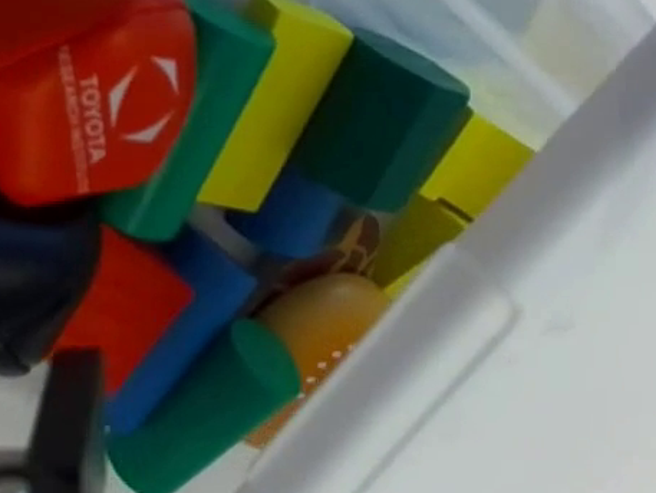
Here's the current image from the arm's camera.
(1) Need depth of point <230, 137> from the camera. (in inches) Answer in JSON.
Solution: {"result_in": 11.5}
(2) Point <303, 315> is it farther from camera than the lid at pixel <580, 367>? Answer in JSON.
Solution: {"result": true}
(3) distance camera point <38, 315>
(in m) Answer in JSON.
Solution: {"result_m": 0.241}
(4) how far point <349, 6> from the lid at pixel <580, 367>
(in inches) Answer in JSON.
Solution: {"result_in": 5.2}
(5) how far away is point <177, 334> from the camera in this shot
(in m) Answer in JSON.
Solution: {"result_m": 0.293}
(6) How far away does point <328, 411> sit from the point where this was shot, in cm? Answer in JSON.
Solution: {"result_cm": 21.2}
